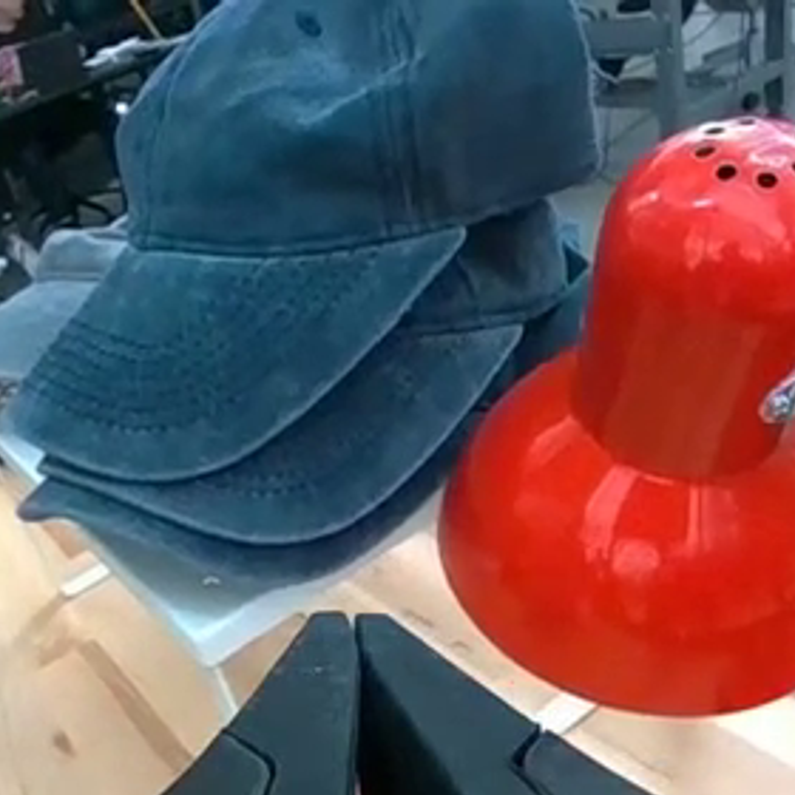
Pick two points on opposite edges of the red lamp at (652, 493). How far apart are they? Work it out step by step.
True size ~ 14.4 cm
Opposite edges: (651, 711), (656, 149)
Size in the image = sqrt((656 - 651)**2 + (711 - 149)**2) = 562 px
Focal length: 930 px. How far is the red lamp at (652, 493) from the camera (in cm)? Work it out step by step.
Depth = focal length * true size / size in the image = 930 * 14.4 / 562 = 23.8 cm
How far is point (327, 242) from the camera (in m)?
0.273
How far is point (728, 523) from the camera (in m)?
0.233
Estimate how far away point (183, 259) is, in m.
0.287
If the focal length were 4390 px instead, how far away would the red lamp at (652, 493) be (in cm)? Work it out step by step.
Depth = focal length * true size / size in the image = 4390 * 14.4 / 562 = 112.5 cm
